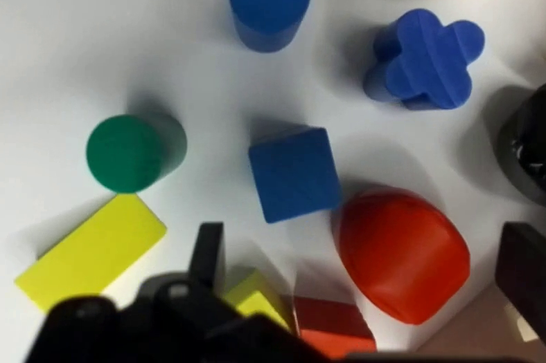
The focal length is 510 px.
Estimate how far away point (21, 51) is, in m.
0.236
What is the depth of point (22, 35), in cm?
23.5
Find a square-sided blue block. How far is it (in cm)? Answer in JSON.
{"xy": [292, 160], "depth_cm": 18.8}
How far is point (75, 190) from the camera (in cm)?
24.7
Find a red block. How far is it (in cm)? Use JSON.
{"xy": [332, 328], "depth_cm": 22.4}
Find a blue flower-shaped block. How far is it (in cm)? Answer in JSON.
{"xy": [424, 51], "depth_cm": 20.2}
